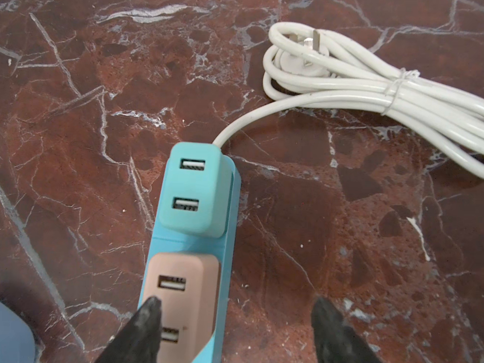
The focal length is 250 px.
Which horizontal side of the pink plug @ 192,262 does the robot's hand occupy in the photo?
right
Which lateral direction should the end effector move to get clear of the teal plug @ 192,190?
right
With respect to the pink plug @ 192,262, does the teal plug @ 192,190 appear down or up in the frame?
up
